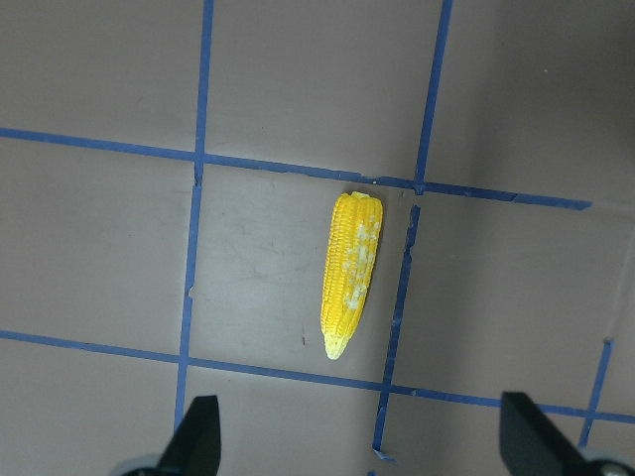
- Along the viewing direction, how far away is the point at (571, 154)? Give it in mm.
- I'd estimate 481 millimetres.
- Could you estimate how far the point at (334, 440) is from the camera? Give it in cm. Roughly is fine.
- Roughly 56 centimetres.
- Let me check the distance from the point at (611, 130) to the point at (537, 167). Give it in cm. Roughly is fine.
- It comes to 8 centimetres.
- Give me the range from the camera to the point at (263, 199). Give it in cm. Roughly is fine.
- Estimated at 51 centimetres.
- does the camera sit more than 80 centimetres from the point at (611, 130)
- No
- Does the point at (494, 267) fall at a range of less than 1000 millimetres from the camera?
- Yes
